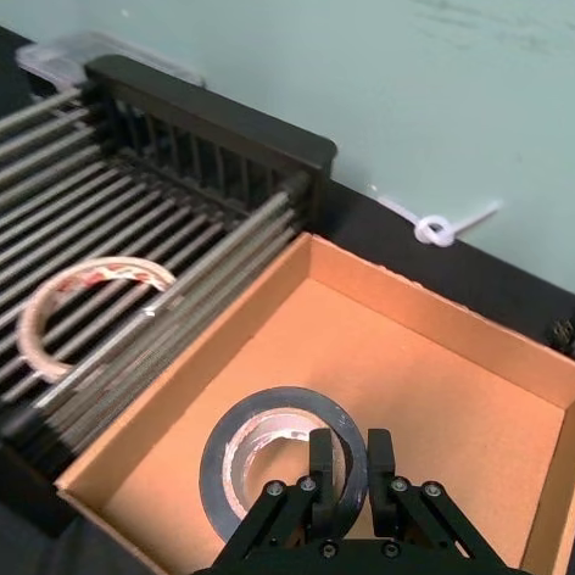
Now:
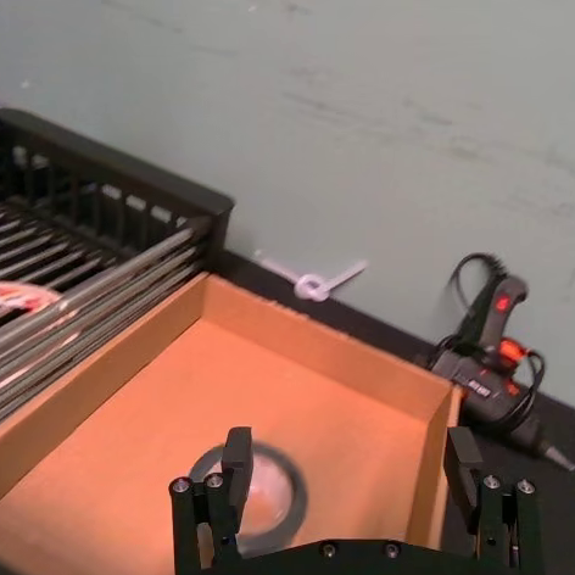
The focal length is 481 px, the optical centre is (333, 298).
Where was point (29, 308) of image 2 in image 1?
[141, 281]
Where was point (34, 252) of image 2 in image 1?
[143, 213]
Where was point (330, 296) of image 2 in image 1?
[457, 239]
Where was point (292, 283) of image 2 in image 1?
[413, 224]
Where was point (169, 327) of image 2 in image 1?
[273, 297]
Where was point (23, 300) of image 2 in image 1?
[134, 273]
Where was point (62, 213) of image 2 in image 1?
[167, 164]
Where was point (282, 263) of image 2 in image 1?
[400, 201]
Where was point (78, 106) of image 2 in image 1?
[176, 32]
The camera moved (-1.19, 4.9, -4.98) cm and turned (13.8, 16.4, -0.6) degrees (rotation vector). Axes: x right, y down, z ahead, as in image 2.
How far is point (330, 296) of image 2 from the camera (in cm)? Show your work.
Same point in image 1: (457, 239)
Lens distortion: small
Without the rotation = (457, 239) rotated by (-13.8, -16.4, 0.6) degrees = (316, 357)
Disparity in y = 357 - 296 = 61 px
Pixels from centre = 357 - 298 = 59 px
Depth = (focal length * move down - pixels from centre * move ahead) / disparity = (481 * 4.9 - 59 * (-4.98)) / 61 = (2356.9 - (-293.82)) / 61 = 2650.72 / 61 = 43.5 cm
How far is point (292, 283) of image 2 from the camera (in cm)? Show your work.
Same point in image 1: (413, 224)
Lens distortion: small
Without the rotation = (413, 224) rotated by (-13.8, -16.4, 0.6) degrees = (274, 342)
Disparity in y = 342 - 283 = 59 px
Pixels from centre = 342 - 298 = 44 px
Depth = (focal length * move down - pixels from centre * move ahead) / disparity = (481 * 4.9 - 44 * (-4.98)) / 59 = (2356.9 - (-219.12)) / 59 = 2576.02 / 59 = 43.7 cm
